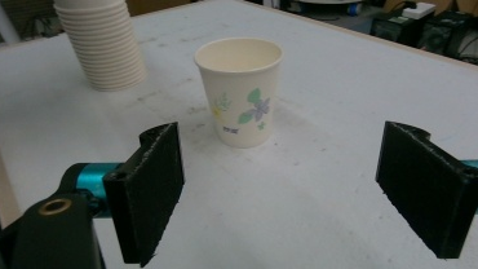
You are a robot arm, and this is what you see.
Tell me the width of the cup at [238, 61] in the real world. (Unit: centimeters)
Around 5.8 cm, I'd say.
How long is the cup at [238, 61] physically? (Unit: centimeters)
That's around 9.9 cm.
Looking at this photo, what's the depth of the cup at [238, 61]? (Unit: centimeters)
Roughly 26.4 cm.
